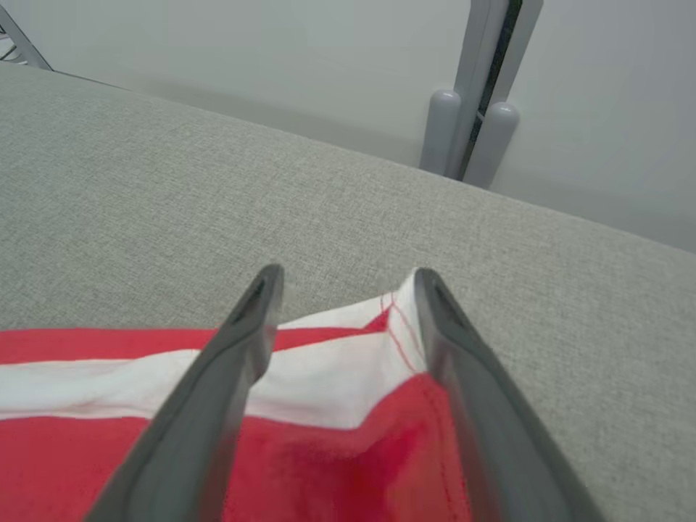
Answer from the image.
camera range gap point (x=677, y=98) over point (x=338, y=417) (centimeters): 18.1
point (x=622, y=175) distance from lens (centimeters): 41.2
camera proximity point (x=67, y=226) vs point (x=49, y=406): point (x=49, y=406)
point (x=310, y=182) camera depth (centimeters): 22.1
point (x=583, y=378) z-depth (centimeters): 15.1
